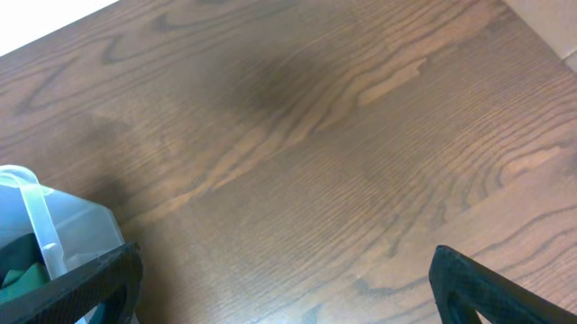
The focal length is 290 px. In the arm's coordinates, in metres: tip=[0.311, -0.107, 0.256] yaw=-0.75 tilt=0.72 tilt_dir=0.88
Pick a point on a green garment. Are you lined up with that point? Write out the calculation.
Green garment: pixel (22, 282)
Spot straight below the gripper: (298, 254)
Gap right in the image ≈ -0.200 m
Gap up in the image ≈ -0.018 m
Image right, in the arm's axes = (cos(yaw), sin(yaw)) = (cos(-0.75), sin(-0.75)) = (0.732, -0.682)
Image up, in the arm's axes = (-sin(yaw), cos(yaw)) = (0.682, 0.732)
Move = gap right × image right + gap up × image up = -0.200 × (0.732, -0.682) + (-0.018) × (0.682, 0.732) = (-0.159, 0.123) m
Target = tip + move = (0.311, -0.107) + (-0.159, 0.123) = (0.152, 0.016) m
Distance to move = √((-0.159)² + 0.123²) = 0.201 m
Lined up (within 0.02 m)? 0.201 ≥ 0.02, so no
